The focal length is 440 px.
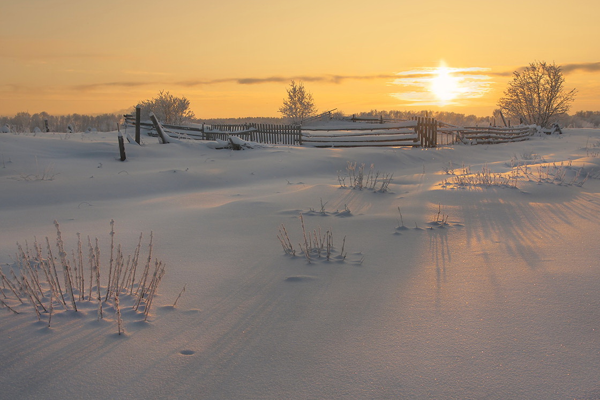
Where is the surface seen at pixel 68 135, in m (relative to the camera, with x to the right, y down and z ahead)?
(-9.50, -2.66, 18.09)

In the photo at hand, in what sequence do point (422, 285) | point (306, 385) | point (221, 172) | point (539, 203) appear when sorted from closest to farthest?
point (306, 385), point (422, 285), point (539, 203), point (221, 172)

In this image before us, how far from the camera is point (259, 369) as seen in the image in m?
2.54

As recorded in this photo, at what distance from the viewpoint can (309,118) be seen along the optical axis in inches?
1865

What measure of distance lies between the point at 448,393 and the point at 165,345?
1704 millimetres

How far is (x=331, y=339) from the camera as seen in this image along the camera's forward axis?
2.87 meters

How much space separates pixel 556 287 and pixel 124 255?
13.2ft

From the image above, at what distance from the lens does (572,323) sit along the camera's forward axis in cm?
304

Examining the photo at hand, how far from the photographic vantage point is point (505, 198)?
7166 mm

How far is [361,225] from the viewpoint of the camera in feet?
19.0

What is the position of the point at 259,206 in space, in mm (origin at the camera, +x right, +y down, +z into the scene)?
(-628, 100, 6849)

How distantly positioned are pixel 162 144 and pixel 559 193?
503 inches

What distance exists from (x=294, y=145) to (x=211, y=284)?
15.5m

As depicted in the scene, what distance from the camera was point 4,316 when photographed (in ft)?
10.1

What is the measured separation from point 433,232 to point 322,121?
38.0 m

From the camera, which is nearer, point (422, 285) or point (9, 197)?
point (422, 285)

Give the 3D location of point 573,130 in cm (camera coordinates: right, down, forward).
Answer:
(1845, -470, 3005)

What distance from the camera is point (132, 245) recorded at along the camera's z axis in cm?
489

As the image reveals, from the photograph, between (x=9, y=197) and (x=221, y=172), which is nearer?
(x=9, y=197)

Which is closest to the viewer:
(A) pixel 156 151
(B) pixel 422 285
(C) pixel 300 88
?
(B) pixel 422 285

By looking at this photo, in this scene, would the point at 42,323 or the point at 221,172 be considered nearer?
the point at 42,323

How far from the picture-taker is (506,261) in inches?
172

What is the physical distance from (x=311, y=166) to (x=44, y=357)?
10.5 metres
